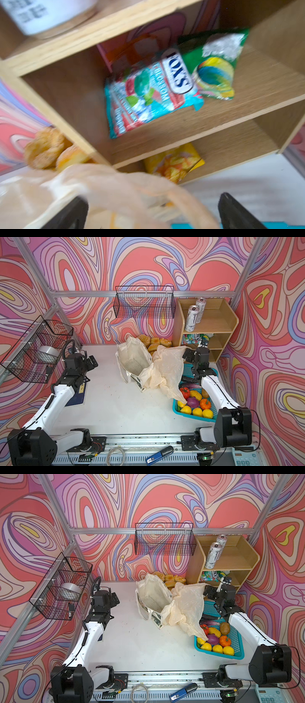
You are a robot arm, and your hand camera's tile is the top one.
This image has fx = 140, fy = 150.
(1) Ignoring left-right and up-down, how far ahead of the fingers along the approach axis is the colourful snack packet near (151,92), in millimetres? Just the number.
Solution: 149
